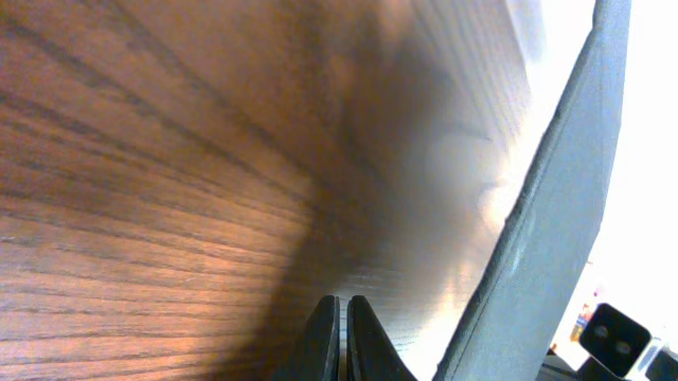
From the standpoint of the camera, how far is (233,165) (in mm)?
114

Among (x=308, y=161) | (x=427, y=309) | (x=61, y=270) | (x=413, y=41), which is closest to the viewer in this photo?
(x=61, y=270)

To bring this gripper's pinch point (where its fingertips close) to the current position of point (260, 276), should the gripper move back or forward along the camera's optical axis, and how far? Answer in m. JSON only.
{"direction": "forward", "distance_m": 0.044}

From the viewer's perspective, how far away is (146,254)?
0.339ft

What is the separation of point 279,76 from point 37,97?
64 mm

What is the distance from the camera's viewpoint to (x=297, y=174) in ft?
0.444

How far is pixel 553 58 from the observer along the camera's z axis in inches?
11.88

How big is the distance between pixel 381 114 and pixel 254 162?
68 millimetres

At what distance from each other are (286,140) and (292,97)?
0.015m

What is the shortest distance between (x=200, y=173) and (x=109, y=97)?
3.2 cm

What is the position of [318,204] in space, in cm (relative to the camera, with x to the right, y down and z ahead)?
(-1.0, 0.6, 15.0)

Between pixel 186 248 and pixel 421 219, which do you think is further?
pixel 421 219

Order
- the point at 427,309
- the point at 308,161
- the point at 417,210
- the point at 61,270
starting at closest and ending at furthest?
1. the point at 61,270
2. the point at 308,161
3. the point at 417,210
4. the point at 427,309

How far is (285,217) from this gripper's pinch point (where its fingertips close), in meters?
0.053

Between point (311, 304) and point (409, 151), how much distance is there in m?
0.094

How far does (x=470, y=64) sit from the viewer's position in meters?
0.202

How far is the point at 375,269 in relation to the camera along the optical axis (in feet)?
0.665

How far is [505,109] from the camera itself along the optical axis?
0.864 ft

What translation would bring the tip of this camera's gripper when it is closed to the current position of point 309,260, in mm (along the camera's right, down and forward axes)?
(-13, -2, 63)

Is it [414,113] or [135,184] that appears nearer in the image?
[135,184]

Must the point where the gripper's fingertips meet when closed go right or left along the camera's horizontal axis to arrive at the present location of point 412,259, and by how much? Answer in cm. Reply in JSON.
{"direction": "right", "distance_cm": 4.9}

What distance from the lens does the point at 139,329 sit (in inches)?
4.31

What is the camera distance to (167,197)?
0.335ft

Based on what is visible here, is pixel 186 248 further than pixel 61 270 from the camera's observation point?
Yes

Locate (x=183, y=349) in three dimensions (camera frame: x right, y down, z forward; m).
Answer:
(-0.057, 0.058, 0.124)

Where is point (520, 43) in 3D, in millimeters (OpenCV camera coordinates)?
(128, -105, 243)
